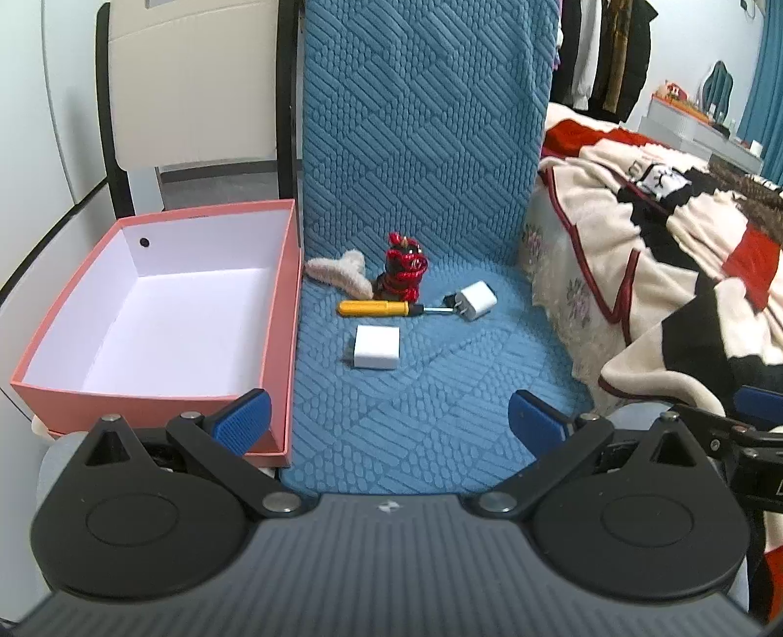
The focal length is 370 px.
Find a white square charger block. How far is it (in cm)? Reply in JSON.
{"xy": [376, 350], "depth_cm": 42.7}
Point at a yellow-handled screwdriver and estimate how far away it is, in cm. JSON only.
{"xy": [349, 308], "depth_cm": 49.9}
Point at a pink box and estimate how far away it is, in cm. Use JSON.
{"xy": [177, 315], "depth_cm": 48.2}
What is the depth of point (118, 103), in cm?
39.5
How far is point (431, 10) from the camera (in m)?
0.372
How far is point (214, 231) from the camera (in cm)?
51.3
